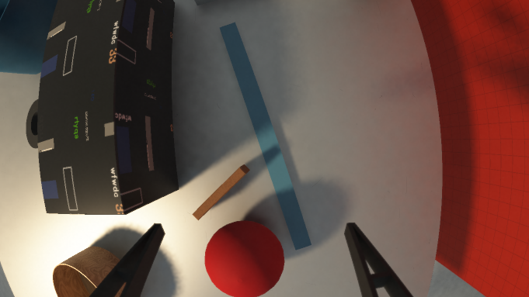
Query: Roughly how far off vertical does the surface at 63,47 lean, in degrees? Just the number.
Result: 90
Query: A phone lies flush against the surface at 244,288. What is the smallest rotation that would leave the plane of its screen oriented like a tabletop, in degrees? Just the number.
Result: 14
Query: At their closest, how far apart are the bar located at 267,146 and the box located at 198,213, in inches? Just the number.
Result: 0.6
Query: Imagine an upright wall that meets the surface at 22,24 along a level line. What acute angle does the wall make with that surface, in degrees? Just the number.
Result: 4
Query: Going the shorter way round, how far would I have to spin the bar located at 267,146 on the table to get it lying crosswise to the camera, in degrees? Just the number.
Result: 71
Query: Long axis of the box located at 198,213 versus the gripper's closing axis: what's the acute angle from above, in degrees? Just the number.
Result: 42
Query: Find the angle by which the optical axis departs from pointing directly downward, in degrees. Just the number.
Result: 1
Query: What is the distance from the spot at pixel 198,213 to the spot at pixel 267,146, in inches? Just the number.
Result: 3.3
